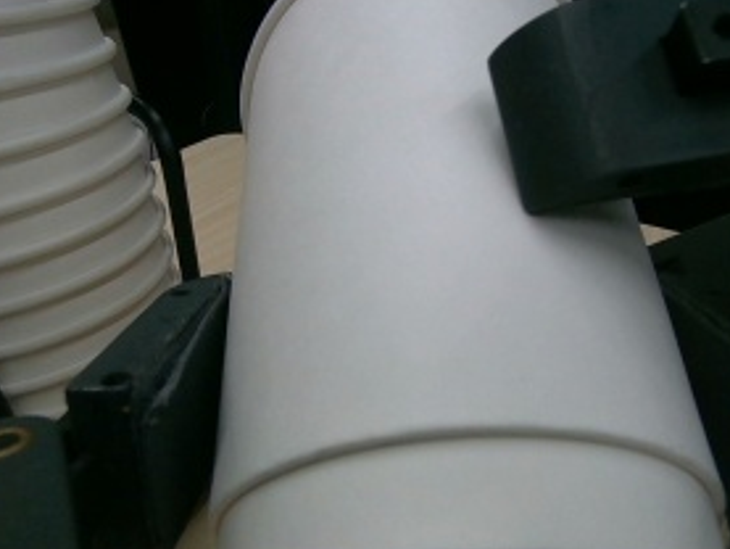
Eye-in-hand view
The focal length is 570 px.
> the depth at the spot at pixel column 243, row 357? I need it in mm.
~73 millimeters.
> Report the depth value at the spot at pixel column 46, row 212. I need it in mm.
~148 millimeters.
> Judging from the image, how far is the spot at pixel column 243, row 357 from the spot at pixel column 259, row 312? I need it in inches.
~0.2 inches.
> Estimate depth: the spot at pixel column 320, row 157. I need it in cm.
~7.7 centimeters.
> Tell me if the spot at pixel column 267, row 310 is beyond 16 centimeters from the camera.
No.
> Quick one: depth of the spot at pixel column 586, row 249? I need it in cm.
~6.8 centimeters.
